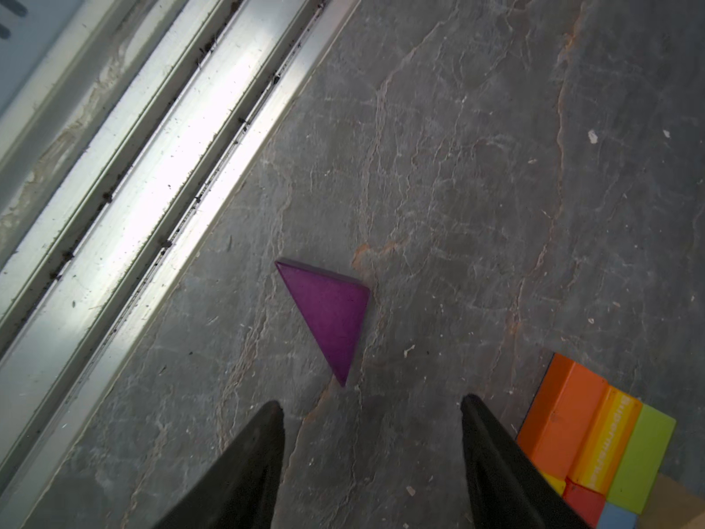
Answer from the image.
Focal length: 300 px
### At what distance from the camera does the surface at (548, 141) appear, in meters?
0.166 meters.

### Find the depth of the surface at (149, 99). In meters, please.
0.136 meters.

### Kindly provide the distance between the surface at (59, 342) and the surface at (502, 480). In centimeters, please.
17.7 centimeters.

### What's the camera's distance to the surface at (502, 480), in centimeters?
6.6 centimeters.

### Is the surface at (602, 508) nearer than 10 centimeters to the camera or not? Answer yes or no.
No.

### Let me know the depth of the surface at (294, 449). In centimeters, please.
15.5 centimeters.

